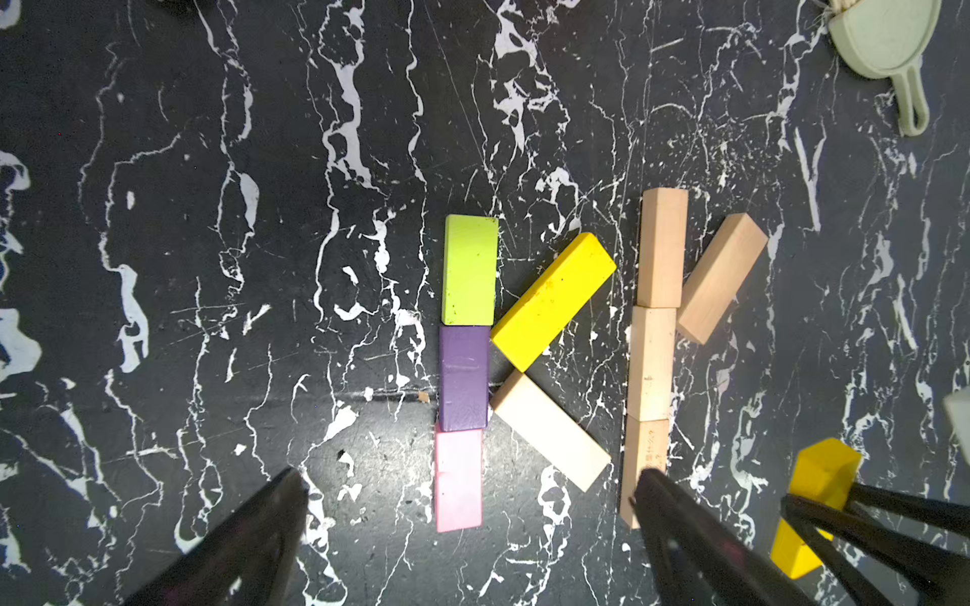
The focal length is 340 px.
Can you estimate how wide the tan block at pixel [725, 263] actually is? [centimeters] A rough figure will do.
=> approximately 3 centimeters
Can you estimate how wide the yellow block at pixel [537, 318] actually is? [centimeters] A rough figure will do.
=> approximately 3 centimeters
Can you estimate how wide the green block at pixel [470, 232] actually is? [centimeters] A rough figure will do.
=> approximately 3 centimeters
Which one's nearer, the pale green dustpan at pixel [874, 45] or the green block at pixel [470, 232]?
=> the green block
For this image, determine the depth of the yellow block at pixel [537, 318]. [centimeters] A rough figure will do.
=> approximately 21 centimeters
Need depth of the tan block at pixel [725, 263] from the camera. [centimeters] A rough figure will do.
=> approximately 24 centimeters
